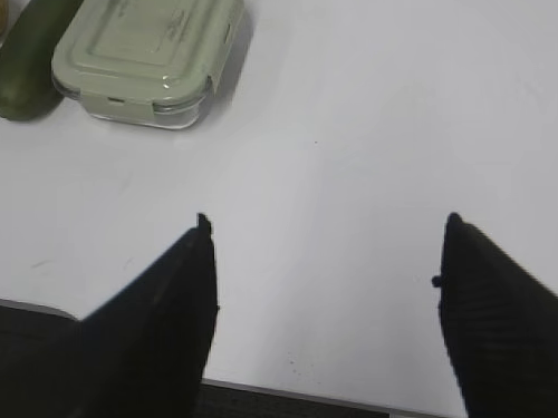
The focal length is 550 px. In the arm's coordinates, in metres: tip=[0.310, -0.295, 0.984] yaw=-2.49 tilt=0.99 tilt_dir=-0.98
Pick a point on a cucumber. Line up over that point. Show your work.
Cucumber: pixel (21, 89)
Going straight down, the gripper lands at: (289, 403)
Error right in the image ≈ -0.186 m
Error up in the image ≈ 0.192 m
Image right, in the arm's axes = (cos(yaw), sin(yaw)) = (cos(-2.49), sin(-2.49)) = (-0.795, -0.606)
Image up, in the arm's axes = (-sin(yaw), cos(yaw)) = (0.606, -0.795)
Move = error right * image right + error up * image up = -0.186 * (-0.795, -0.606) + 0.192 * (0.606, -0.795) = (0.264, -0.040) m
Target = tip + move = (0.310, -0.295) + (0.264, -0.040) = (0.574, -0.335) m
Distance to move = sqrt(0.264^2 + (-0.040)^2) = 0.267 m
Lined up to begin with (within 0.02 m)? 0.267 >= 0.02, so no
